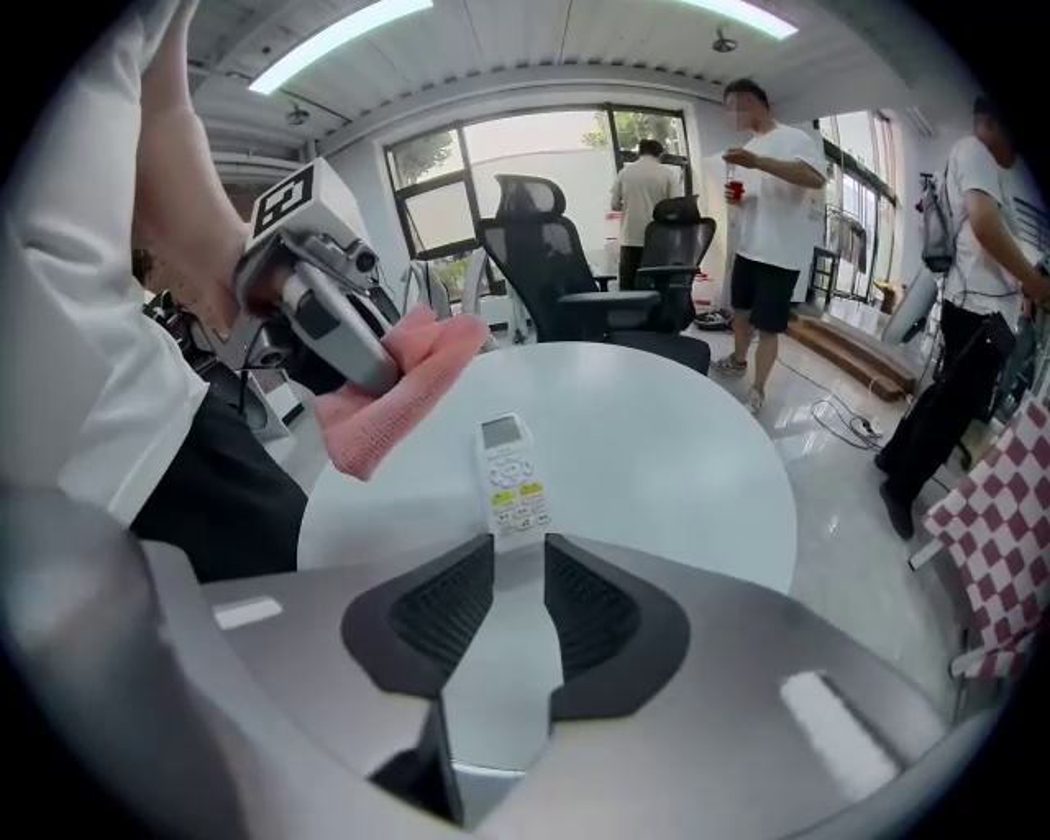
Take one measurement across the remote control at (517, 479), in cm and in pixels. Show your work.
True size ≈ 4.6 cm
Endpoints: (482, 487), (538, 475)
Apparent size = √((538 − 482)² + (487 − 475)²) = 57 px
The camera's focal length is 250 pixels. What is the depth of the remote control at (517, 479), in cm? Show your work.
Distance = focal length × true size / apparent size = 250 × 4.6 / 57 = 20.2 cm
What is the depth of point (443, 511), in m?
0.198
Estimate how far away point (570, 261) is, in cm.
92.3
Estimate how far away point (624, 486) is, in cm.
18.5
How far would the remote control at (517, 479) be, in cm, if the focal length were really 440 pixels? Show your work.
Distance = focal length × true size / apparent size = 440 × 4.6 / 57 = 35.5 cm
